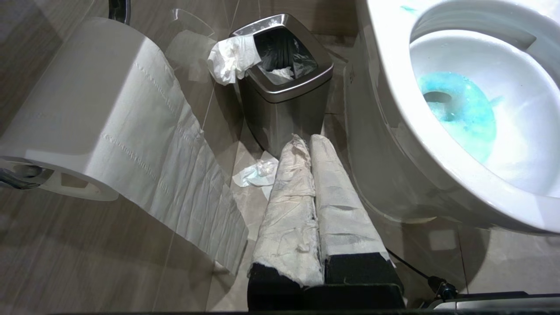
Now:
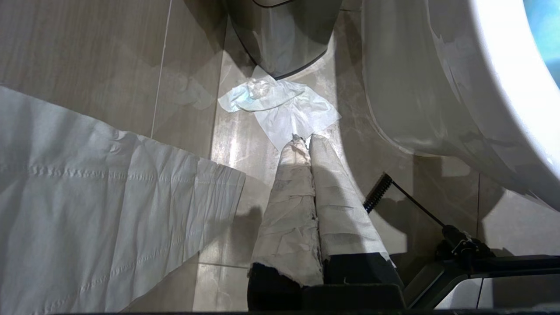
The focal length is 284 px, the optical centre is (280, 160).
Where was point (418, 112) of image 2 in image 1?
[391, 180]
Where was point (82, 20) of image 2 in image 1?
hidden
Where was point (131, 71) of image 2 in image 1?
hidden
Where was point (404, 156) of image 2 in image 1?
[389, 223]
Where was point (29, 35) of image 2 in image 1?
hidden
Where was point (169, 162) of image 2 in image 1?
[211, 168]
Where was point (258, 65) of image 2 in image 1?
[265, 151]
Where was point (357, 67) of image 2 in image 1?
[344, 152]
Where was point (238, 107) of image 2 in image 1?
[248, 183]
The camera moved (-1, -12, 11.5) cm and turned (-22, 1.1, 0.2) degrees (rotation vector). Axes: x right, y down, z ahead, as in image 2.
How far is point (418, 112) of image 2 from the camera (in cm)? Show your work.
Match in image 1: (391, 180)
Lens distortion: small
Without the rotation = (391, 180) rotated by (22, -1.1, -0.2) degrees = (390, 68)
Disparity in y = 68 - 112 = -44 px
Pixels from centre = 68 - 160 = -92 px
Depth = (focal length × move down - pixels from centre × move ahead) / disparity = (284 × (-12) - (-92) × 11.5) / (-44) = (-3408 - (-1058)) / (-44) = -2350 / (-44) = 53.4 cm
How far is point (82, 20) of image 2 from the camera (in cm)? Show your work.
Match in image 1: hidden, so can't triangulate
Depth ≈ 24.9 cm
